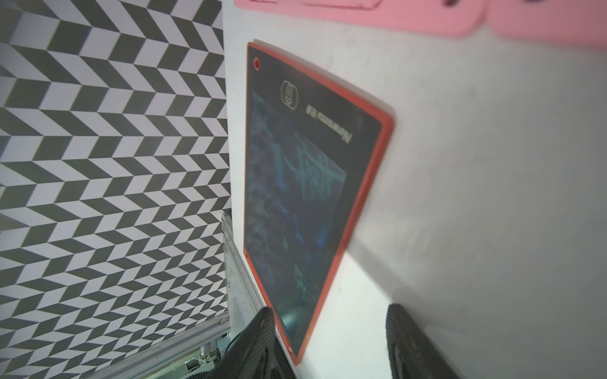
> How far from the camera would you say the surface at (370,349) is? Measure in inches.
roughly 4.3 inches
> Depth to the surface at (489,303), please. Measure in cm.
roughly 6.4 centimetres
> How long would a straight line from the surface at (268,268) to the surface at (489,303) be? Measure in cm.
roughly 17.0 centimetres
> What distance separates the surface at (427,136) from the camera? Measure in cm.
roughly 6.8 centimetres
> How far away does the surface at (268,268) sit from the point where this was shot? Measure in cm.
roughly 20.1 centimetres
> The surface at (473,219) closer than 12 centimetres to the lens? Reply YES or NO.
YES
